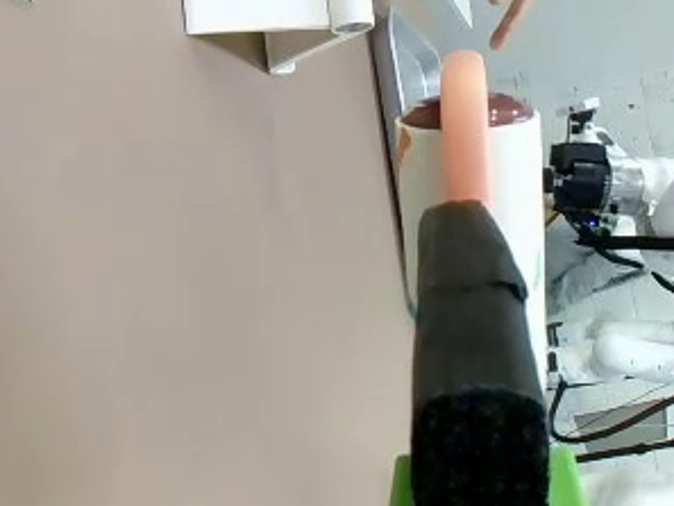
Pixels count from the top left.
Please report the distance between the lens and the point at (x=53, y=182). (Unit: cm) 32.5 centimetres
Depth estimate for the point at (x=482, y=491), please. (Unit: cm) 9.6 centimetres
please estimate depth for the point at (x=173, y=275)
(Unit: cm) 40.9 centimetres
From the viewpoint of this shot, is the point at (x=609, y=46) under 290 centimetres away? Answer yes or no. no
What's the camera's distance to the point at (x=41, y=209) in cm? 31.5 centimetres
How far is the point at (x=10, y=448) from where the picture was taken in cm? 27.4 centimetres
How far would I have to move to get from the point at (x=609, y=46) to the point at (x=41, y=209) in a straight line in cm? 432.2 centimetres
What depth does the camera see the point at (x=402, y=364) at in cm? 81.2 centimetres
